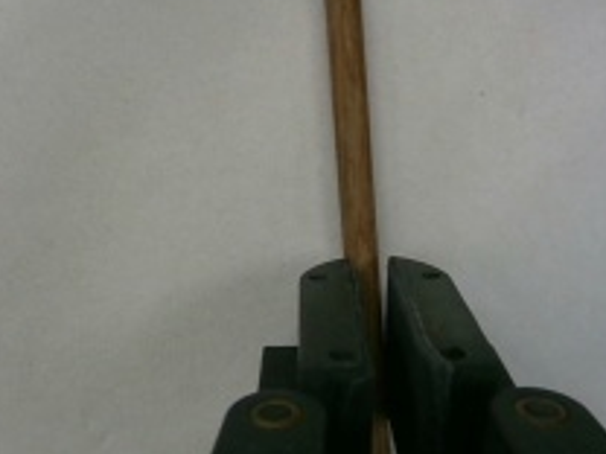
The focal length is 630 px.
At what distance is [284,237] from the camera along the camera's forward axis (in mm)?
113

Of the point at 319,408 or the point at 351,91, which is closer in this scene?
the point at 319,408

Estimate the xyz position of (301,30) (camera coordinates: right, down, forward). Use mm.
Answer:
(0, -36, 117)

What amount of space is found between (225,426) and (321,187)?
57mm

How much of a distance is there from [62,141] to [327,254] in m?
0.051

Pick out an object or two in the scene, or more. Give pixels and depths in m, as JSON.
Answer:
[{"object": "thin brown wooden chopstick", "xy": [348, 94], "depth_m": 0.115}]

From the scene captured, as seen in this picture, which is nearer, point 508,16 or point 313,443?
point 313,443

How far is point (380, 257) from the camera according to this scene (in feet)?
0.369

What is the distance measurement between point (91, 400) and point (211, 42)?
6.7cm

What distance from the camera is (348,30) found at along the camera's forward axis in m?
0.116

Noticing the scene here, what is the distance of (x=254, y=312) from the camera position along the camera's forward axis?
111 millimetres

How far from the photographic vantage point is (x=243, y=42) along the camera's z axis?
0.117 m

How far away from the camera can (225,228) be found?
113 mm

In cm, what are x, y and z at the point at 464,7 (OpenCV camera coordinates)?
(3.0, -4.0, 11.8)

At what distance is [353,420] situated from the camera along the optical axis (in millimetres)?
73

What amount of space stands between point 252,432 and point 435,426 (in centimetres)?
2.3

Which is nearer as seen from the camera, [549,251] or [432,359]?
[432,359]

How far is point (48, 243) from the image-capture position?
112 millimetres
